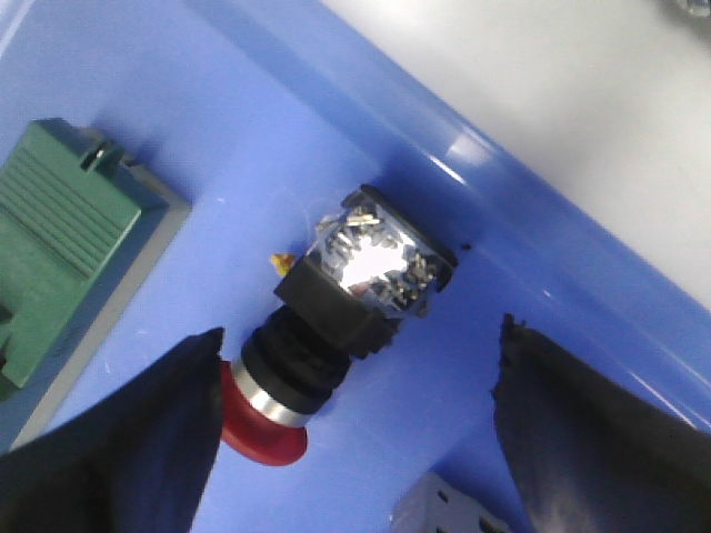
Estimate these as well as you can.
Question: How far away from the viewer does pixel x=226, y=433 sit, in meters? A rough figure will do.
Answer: 0.15

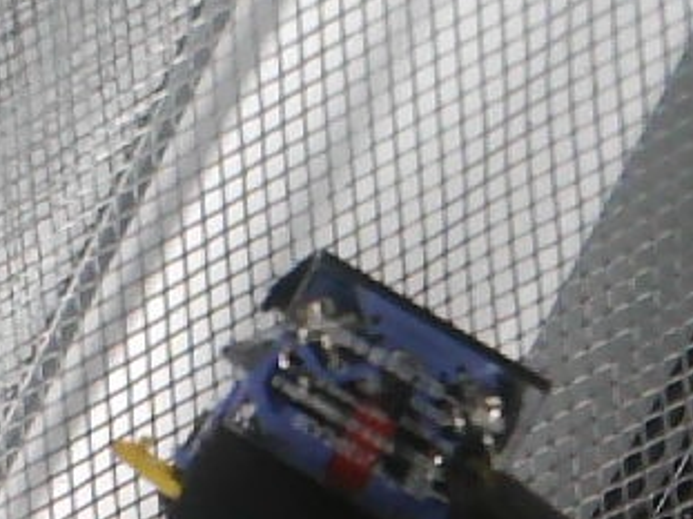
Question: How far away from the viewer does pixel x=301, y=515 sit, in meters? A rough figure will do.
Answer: 0.13

